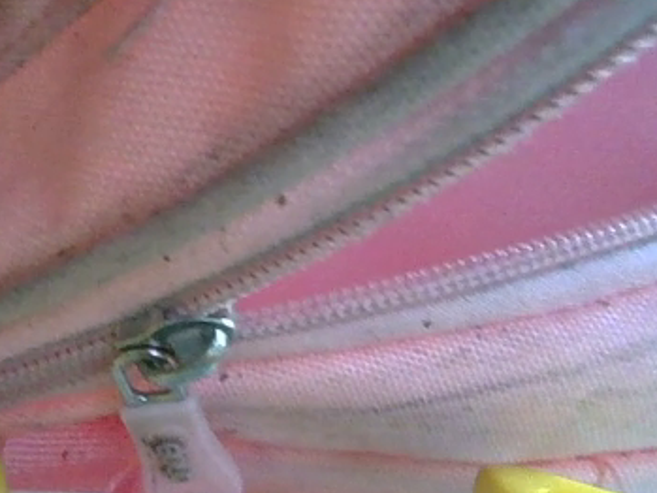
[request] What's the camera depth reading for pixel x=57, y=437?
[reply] 9.7 cm
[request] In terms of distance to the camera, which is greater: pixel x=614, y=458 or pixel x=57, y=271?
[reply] Pixel x=614, y=458
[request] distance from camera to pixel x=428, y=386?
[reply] 9.0 cm
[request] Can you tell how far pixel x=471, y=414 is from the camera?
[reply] 9.2 cm
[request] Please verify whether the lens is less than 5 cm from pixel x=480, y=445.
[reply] No
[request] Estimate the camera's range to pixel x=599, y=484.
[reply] 10.3 cm
